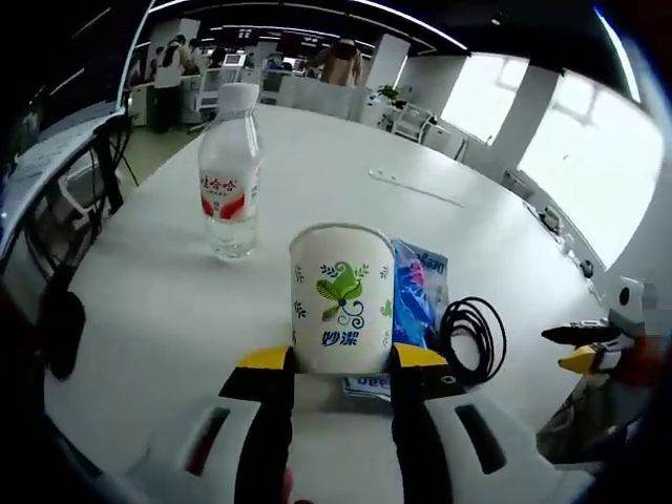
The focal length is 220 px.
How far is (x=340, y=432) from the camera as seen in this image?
0.442 feet

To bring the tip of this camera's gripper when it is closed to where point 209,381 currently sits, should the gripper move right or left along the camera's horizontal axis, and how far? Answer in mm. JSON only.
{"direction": "left", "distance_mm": 106}

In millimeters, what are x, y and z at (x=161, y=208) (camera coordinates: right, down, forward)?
(-264, -60, 238)

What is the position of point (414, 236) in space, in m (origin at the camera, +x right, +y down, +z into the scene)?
(0.120, -0.022, 0.358)

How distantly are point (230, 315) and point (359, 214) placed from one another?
248 millimetres

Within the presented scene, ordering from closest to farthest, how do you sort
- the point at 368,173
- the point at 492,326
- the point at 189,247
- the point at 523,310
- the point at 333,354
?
the point at 333,354 → the point at 189,247 → the point at 492,326 → the point at 523,310 → the point at 368,173

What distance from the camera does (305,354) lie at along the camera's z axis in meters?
0.098

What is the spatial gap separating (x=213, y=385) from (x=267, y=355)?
9.7 cm

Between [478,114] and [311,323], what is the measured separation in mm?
4203

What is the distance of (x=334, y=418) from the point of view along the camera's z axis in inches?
5.63

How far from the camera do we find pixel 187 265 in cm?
19.9

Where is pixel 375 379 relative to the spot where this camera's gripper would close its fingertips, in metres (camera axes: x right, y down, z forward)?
(0.030, 0.057, 0.036)

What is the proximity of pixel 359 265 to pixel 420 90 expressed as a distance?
5.943 m

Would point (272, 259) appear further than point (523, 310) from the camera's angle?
No

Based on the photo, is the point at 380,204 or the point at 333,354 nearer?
the point at 333,354

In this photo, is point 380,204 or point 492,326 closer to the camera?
point 492,326

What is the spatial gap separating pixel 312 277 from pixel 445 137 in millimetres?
3728

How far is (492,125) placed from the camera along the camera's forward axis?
96.97 inches

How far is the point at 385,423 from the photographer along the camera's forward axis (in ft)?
0.482

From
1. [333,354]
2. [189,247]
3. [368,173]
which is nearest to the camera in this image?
[333,354]

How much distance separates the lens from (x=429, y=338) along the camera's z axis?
0.653 feet

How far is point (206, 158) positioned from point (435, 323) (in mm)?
277

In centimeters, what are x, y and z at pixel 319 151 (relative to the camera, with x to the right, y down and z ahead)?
(-5.7, -24.5, 51.2)

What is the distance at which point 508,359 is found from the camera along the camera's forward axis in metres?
0.223

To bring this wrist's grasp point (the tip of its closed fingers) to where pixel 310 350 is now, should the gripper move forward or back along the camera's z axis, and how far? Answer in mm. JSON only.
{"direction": "back", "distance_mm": 28}

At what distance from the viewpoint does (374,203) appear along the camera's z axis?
0.398 metres

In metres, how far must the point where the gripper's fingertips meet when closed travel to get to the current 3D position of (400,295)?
0.099
